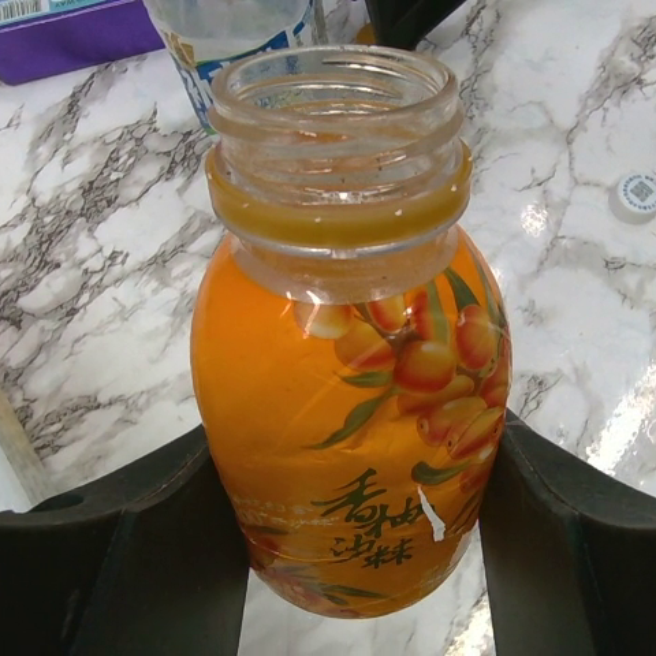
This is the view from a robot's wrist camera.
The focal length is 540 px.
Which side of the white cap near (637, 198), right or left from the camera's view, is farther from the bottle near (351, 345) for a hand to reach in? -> right
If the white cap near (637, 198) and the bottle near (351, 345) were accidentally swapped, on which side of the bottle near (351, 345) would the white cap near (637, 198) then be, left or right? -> left
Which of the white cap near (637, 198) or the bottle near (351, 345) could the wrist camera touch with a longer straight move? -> the white cap
